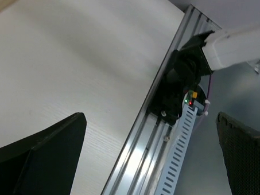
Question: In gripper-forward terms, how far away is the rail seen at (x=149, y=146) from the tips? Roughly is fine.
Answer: 12 cm

